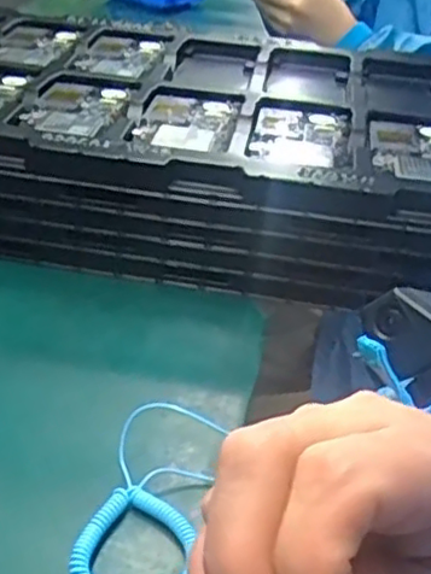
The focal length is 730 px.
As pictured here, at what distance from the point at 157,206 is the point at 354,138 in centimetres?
16.5

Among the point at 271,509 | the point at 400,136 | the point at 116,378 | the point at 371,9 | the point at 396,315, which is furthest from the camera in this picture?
the point at 371,9

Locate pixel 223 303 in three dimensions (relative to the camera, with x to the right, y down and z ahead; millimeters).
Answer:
(5, 11, 487)

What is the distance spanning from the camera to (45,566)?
0.30 metres

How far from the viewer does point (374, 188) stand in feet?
1.52

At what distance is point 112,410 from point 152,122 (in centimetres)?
23.8

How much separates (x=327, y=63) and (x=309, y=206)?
0.930 feet

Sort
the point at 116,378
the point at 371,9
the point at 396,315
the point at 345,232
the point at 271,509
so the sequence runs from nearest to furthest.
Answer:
the point at 271,509
the point at 396,315
the point at 116,378
the point at 345,232
the point at 371,9

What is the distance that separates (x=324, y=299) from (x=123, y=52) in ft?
1.09

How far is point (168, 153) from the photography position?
0.48 m

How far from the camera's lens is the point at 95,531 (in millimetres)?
309

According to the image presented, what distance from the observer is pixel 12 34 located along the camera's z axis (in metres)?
0.68

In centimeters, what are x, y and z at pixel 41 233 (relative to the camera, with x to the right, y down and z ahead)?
(-11.9, -3.6, 49.7)

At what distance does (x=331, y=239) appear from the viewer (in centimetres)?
47.2

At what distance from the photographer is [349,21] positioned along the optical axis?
797 millimetres

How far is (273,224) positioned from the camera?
1.542 ft

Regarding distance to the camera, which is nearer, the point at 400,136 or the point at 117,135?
the point at 117,135

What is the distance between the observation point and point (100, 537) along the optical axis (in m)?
0.31

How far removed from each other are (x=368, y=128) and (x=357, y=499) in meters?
0.46

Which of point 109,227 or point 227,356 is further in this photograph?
point 109,227

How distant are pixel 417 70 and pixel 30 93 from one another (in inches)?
13.94

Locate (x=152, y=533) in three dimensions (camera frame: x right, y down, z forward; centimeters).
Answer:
(-2.8, 11.1, 31.8)
